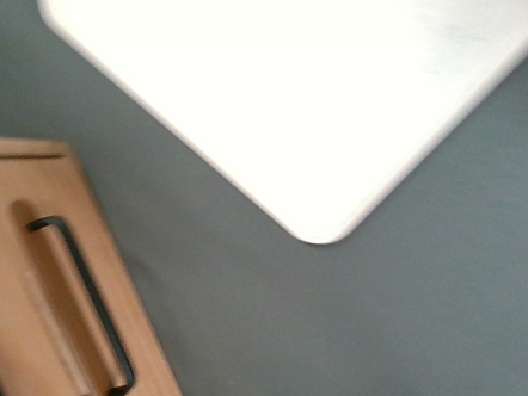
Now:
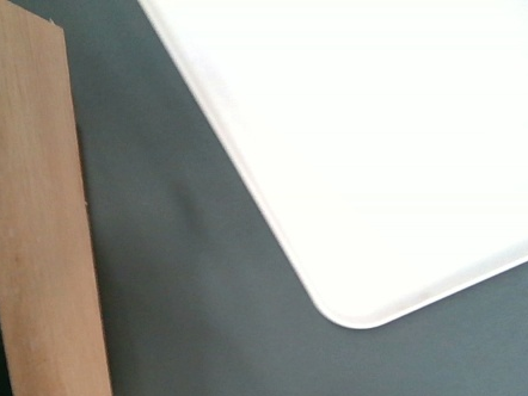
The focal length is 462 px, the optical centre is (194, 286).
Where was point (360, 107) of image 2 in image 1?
[277, 87]
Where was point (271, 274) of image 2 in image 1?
[256, 227]
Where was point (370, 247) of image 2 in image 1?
[319, 181]
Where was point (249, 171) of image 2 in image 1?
[215, 157]
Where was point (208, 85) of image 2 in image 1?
[167, 106]
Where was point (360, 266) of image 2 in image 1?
[316, 198]
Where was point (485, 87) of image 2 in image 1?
[356, 46]
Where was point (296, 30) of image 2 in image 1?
[216, 49]
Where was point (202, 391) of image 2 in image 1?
[234, 336]
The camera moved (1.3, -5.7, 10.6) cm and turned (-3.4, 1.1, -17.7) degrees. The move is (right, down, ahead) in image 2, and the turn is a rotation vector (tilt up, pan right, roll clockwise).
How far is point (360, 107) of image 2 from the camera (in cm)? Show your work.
Same point in image 1: (277, 87)
Lens distortion: small
With the camera's turn undone = (277, 87) rotated by (3.4, -1.1, 17.7) degrees = (332, 90)
Shift in x = 332 − 360 = -28 px
Pixels from centre = 332 − 194 = 138 px
Depth = (focal length × move right − pixels from centre × move ahead) / shift = (462 × 1.3 − 138 × 10.6) / (-28) = (600.6 − 1462.8) / (-28) = -862.2 / (-28) = 30.8 cm
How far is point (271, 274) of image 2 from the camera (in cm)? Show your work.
Same point in image 1: (256, 227)
Lens distortion: small
With the camera's turn undone = (256, 227) rotated by (3.4, -1.1, 17.7) degrees = (267, 220)
Shift in y = 220 − 274 = -54 px
Pixels from centre = 220 − 286 = -66 px
Depth = (focal length × move down − pixels from centre × move ahead) / shift = (462 × (-5.7) − (-66) × 10.6) / (-54) = (-2633.4 − (-699.6)) / (-54) = -1933.8 / (-54) = 35.8 cm
